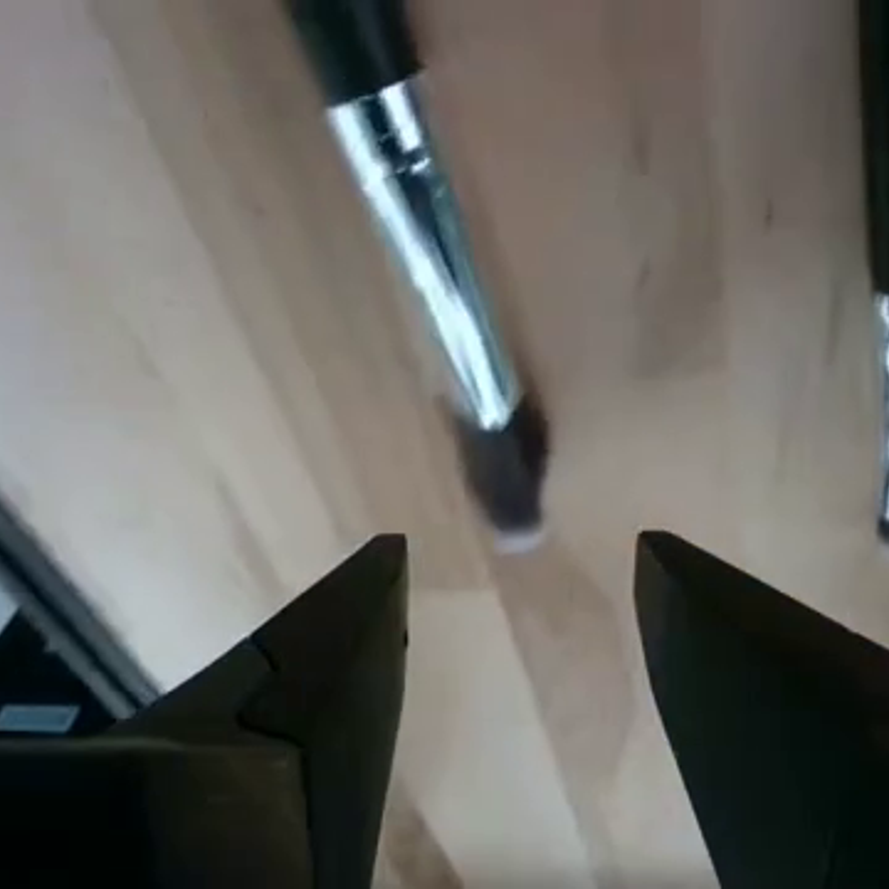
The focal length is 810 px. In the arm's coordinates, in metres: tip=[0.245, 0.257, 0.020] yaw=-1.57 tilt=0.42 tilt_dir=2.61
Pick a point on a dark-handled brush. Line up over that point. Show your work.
Dark-handled brush: pixel (433, 260)
Going straight down, the gripper lands at: (563, 452)
Offset right in the image ≈ -0.019 m
Offset up in the image ≈ 0.033 m
Image right, in the arm's axes = (cos(yaw), sin(yaw)) = (cos(-1.57), sin(-1.57)) = (0.001, -1.000)
Image up, in the arm's axes = (-sin(yaw), cos(yaw)) = (1.000, 0.001)
Move = offset right × image right + offset up × image up = -0.019 × (0.001, -1.000) + 0.033 × (1.000, 0.001) = (0.033, 0.019) m
Goal = tip + move = (0.245, 0.257) + (0.033, 0.019) = (0.278, 0.276) m
Distance to move = √(0.033² + 0.019²) = 0.038 m
Already lined up (within 0.02 m)? 0.038 ≥ 0.02, so no
